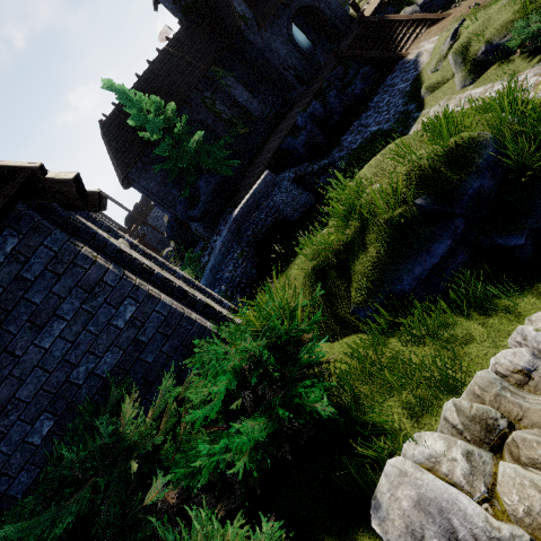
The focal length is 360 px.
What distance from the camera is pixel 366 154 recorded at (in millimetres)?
16244

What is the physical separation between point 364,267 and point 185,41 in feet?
84.6

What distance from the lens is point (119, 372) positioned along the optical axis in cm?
462

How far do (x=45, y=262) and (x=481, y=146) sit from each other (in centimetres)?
585

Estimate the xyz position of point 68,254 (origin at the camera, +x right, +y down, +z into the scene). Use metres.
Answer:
(-2.36, -0.20, 4.17)

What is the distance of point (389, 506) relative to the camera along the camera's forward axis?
2.55m

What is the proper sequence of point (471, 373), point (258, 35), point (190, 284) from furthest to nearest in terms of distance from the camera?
point (258, 35), point (190, 284), point (471, 373)

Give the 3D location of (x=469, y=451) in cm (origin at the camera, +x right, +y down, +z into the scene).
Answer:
(131, 118, 253)

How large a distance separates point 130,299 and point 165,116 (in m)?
19.5

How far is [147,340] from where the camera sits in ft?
15.4

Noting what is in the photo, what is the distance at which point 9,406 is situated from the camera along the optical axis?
13.8 ft

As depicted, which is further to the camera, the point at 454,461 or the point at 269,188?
the point at 269,188

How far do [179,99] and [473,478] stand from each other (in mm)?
25625

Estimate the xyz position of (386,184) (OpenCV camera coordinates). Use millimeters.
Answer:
(1846, -1391, 5682)

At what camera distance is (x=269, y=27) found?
22.3 meters

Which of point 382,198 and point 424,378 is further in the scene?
point 382,198

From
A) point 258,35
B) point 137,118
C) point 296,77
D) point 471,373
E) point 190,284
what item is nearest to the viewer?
point 471,373

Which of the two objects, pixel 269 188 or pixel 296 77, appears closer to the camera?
pixel 269 188

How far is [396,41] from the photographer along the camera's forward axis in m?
20.2

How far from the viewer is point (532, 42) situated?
34.5 ft

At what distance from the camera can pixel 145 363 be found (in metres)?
4.73

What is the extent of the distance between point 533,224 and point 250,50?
81.9 feet

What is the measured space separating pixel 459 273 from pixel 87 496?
4.65 m
